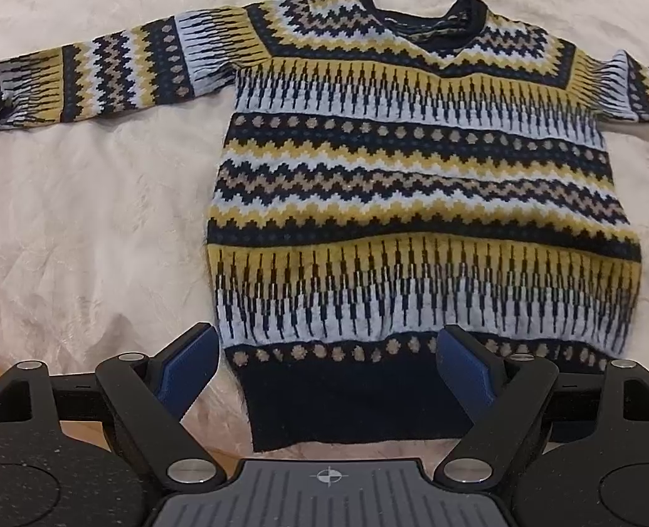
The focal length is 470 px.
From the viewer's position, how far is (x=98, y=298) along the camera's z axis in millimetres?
353

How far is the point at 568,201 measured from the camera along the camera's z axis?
0.38m

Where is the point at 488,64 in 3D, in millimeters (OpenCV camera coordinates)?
(184, -219, 463)

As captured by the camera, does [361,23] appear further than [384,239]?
Yes

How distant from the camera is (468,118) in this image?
43.3 cm

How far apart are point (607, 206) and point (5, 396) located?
46.8 cm

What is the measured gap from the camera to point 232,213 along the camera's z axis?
0.38m

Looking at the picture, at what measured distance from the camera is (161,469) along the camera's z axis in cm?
6.4

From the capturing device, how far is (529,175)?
0.40 metres

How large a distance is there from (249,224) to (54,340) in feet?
0.65

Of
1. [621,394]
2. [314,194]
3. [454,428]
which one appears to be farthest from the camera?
[314,194]

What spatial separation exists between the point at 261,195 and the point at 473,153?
0.20m

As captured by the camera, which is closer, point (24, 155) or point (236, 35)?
point (24, 155)

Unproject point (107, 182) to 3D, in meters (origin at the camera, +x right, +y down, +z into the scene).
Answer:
(-0.202, -0.073, 0.396)

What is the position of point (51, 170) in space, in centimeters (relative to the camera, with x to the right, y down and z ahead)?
(-26.5, -8.5, 39.0)

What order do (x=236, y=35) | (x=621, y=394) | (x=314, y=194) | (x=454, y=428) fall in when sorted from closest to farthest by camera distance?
(x=621, y=394), (x=454, y=428), (x=314, y=194), (x=236, y=35)

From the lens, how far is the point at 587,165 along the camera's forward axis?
0.41m

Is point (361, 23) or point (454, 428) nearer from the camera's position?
point (454, 428)

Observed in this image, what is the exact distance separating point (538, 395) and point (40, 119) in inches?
19.86

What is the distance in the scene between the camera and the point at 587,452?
63mm

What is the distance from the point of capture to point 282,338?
34.6 centimetres

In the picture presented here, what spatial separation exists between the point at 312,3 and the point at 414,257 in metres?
0.34

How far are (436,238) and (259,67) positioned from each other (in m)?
0.25
